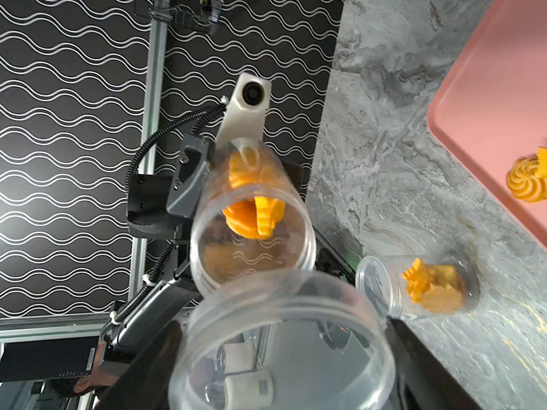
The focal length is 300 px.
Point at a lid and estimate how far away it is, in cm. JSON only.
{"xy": [279, 350], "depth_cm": 8.6}
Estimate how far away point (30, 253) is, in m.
0.628
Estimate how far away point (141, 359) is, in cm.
7.5
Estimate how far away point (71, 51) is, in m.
0.574
